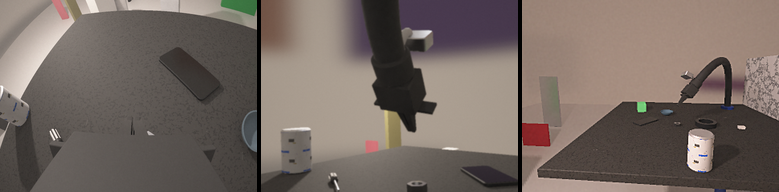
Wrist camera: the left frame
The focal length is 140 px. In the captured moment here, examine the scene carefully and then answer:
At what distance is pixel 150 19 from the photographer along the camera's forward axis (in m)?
0.424

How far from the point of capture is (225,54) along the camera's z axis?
11.76 inches

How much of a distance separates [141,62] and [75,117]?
0.201 m

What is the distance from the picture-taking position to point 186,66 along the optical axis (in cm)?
29.3

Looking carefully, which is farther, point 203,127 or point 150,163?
point 203,127

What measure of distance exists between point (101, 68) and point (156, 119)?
0.620 feet

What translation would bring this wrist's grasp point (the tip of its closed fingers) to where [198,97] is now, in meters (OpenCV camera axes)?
(0.132, -0.022, 0.105)

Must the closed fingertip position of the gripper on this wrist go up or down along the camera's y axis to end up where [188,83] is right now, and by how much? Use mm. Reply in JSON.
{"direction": "up", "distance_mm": 51}

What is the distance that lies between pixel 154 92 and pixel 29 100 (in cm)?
36.1

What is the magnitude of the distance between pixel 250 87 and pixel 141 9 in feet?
8.150

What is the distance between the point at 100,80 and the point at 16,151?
30.7 cm

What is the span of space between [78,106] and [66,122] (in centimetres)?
4.6

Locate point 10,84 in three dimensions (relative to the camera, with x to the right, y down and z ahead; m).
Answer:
(-2.218, -0.212, 2.009)

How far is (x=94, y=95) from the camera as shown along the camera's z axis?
314 millimetres

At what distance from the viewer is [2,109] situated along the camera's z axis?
0.805 feet

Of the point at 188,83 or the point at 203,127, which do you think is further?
the point at 188,83

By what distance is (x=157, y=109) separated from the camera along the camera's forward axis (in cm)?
26.8

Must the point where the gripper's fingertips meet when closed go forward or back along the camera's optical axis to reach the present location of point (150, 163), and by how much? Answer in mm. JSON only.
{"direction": "back", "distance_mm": 100}

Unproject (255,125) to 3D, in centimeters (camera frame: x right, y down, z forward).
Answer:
(25.4, 6.0, 19.9)

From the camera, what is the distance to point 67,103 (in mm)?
319

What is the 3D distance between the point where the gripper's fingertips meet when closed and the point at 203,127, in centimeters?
16.0

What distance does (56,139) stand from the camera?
260 mm

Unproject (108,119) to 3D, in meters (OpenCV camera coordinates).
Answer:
(-0.041, 0.047, 0.279)

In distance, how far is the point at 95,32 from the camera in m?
0.445
